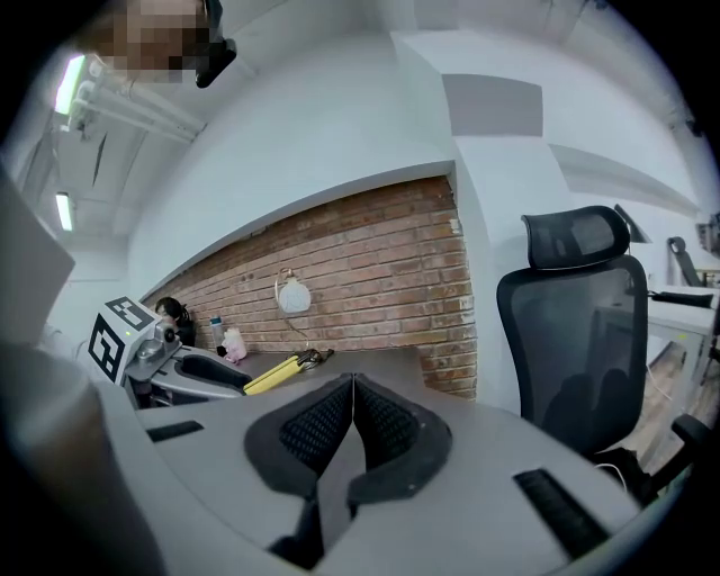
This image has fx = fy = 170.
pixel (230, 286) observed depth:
92.3 cm
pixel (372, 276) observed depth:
69.3 cm
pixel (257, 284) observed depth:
85.8 cm
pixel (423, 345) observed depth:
65.0 cm
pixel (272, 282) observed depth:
82.7 cm
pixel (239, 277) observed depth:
89.7 cm
